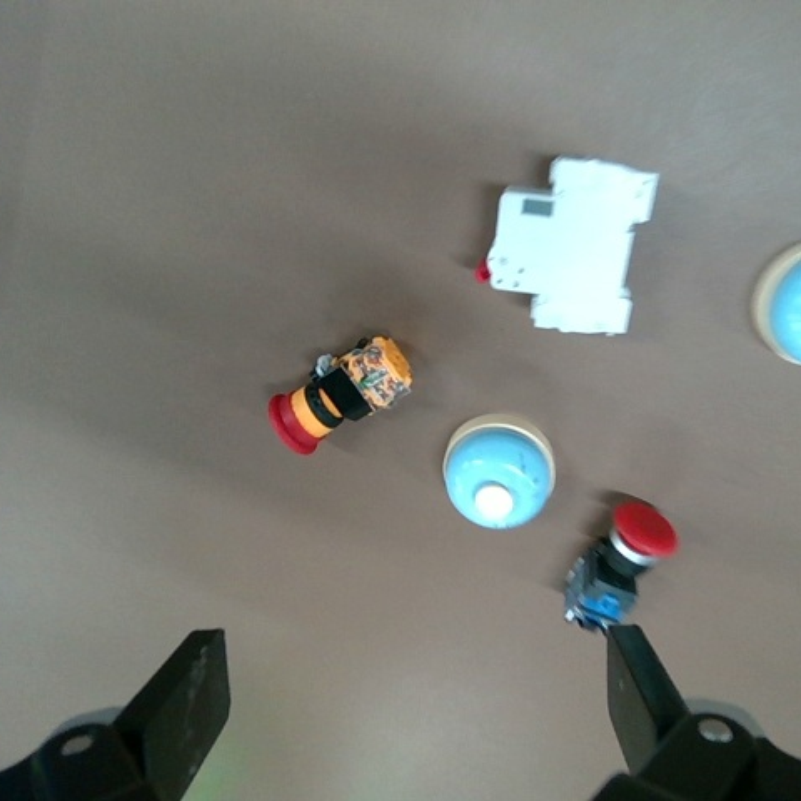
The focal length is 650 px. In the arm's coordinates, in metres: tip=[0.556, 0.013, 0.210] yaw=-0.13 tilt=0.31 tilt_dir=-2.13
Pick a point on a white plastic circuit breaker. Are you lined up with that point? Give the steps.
White plastic circuit breaker: at (561, 249)
Where the gripper would land: (485, 365)
Gap right in the picture ≈ 0.037 m
Gap up in the picture ≈ 0.069 m
Picture right, in the arm's axes = (cos(yaw), sin(yaw)) = (cos(-0.13), sin(-0.13)) = (0.992, -0.130)
Picture up, in the arm's axes = (-sin(yaw), cos(yaw)) = (0.130, 0.992)
Move = gap right · picture right + gap up · picture up = 0.037 · (0.992, -0.130) + 0.069 · (0.130, 0.992) = (0.046, 0.064) m
Goal = tip + move = (0.556, 0.013) + (0.046, 0.064) = (0.602, 0.077) m
Distance to move = √(0.046² + 0.064²) = 0.079 m
Lined up (within 0.02 m)? 0.079 ≥ 0.02, so no
